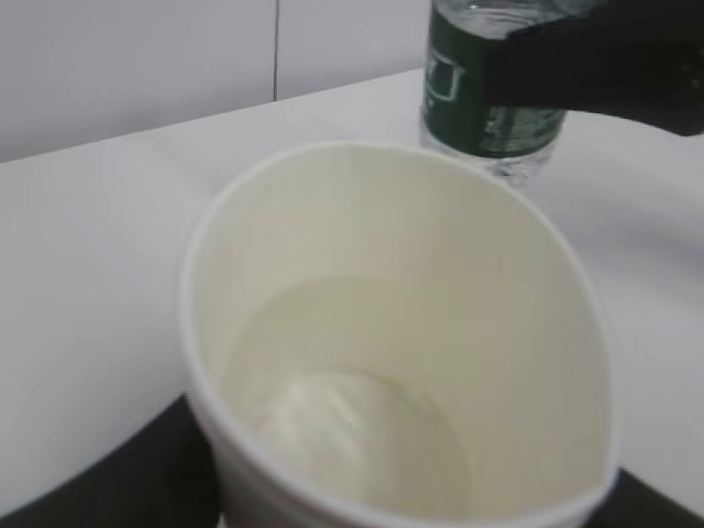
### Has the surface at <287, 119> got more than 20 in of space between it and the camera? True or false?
false

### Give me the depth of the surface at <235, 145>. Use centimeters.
37.2 cm

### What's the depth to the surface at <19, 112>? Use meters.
0.320 m

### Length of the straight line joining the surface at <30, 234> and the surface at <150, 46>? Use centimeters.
15.8 cm

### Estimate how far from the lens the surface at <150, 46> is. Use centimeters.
35.8 cm

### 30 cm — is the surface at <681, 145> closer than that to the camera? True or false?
false

